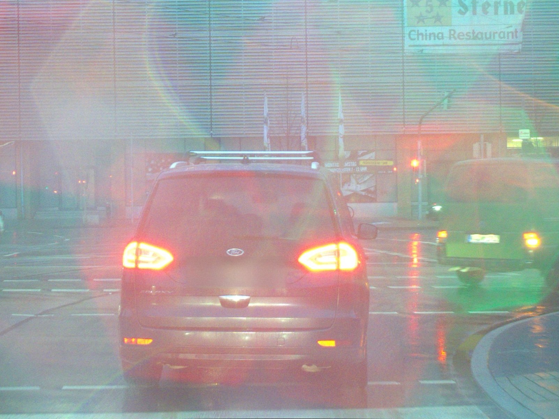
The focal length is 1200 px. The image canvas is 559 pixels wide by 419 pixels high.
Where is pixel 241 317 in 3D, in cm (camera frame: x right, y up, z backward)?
(-25, -72, -795)

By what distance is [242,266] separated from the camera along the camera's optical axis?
798 centimetres

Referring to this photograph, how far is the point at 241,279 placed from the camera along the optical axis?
7.99 metres

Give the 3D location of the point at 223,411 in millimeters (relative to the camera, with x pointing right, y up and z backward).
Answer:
(-376, -1337, -7980)

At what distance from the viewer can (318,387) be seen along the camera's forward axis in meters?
7.98

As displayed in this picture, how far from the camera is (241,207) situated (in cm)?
803

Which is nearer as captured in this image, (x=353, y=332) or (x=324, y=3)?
(x=353, y=332)

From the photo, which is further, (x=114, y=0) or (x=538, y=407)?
(x=114, y=0)

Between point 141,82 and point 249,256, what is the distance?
59.8 metres

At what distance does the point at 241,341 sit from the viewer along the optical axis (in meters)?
7.93

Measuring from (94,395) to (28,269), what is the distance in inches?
37.3

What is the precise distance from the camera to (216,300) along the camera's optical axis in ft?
26.2

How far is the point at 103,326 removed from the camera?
8020mm

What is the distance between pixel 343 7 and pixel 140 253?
59.7 metres

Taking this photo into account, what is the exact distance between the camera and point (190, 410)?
26.0ft

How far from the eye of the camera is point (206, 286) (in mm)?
7992

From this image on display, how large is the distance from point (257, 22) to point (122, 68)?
798 cm

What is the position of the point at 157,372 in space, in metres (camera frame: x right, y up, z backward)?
(-0.82, -1.09, -8.01)

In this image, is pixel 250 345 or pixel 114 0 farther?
pixel 114 0

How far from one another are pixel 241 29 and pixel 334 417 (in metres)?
60.0

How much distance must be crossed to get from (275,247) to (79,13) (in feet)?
200
